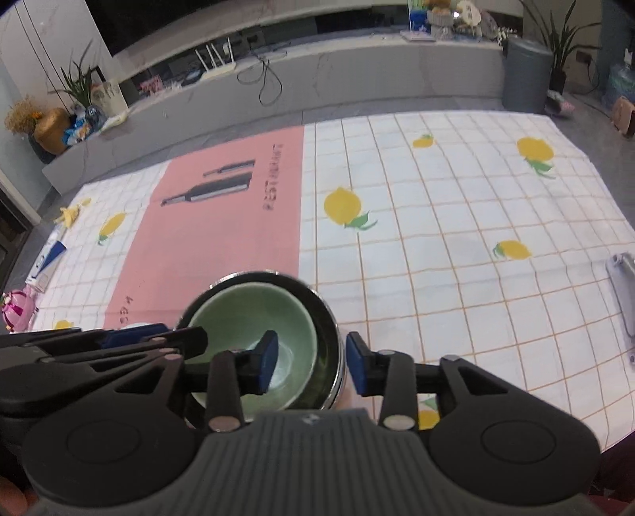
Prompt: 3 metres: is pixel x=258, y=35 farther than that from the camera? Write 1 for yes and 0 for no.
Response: 0

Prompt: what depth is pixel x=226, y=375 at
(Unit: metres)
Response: 0.078 metres

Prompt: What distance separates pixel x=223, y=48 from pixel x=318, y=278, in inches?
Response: 62.0 inches

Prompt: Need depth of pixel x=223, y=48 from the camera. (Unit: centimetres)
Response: 123.1 centimetres

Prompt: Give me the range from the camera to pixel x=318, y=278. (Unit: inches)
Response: 12.8 inches

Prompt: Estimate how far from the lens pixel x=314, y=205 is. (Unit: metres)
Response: 0.390 metres

